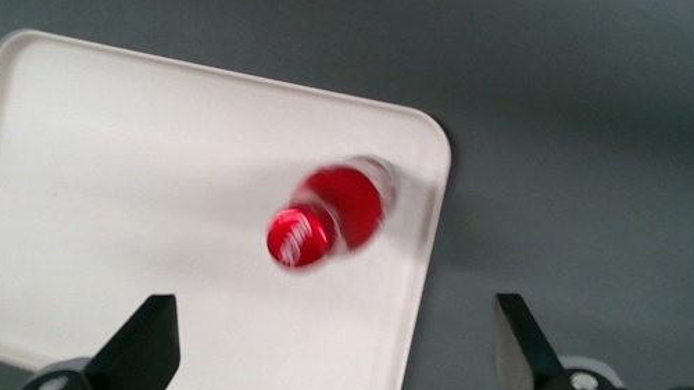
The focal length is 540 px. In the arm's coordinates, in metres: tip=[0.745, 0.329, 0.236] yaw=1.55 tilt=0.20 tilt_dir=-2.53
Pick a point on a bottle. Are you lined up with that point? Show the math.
Bottle: pixel (339, 204)
Where the gripper would land: (382, 219)
Error right in the image: about -0.018 m
Error up in the image: about 0.014 m
Image right, in the arm's axes = (cos(yaw), sin(yaw)) = (cos(1.55), sin(1.55)) = (0.021, 1.000)
Image up, in the arm's axes = (-sin(yaw), cos(yaw)) = (-1.000, 0.021)
Move = error right * image right + error up * image up = -0.018 * (0.021, 1.000) + 0.014 * (-1.000, 0.021) = (-0.014, -0.018) m
Goal = tip + move = (0.745, 0.329) + (-0.014, -0.018) = (0.731, 0.311) m
Distance to move = sqrt((-0.014)^2 + (-0.018)^2) = 0.023 m
Lined up (within 0.02 m)? 0.023 >= 0.02, so no
